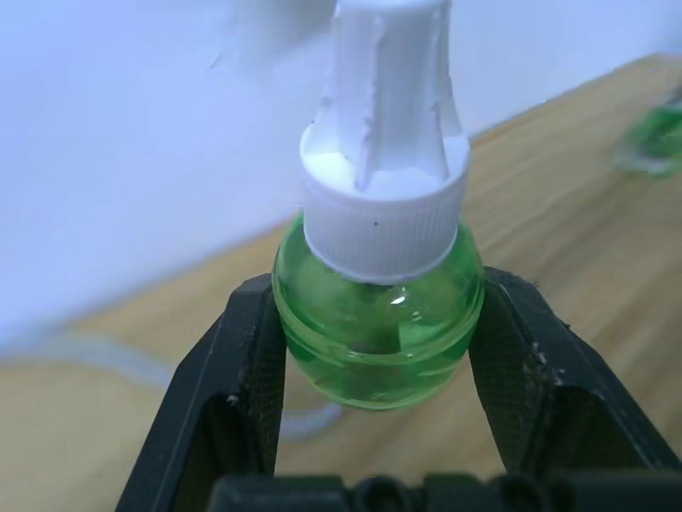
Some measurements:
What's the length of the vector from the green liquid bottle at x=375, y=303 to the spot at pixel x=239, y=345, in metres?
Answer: 0.023 m
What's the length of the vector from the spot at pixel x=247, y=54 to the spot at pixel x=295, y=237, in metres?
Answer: 0.210 m
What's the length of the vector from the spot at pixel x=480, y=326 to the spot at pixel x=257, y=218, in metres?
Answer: 0.252 m
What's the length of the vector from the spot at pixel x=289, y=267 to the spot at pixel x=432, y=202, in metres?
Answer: 0.029 m
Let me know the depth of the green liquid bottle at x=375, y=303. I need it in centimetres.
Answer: 7.0 cm
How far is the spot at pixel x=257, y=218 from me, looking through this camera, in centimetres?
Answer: 31.7 cm
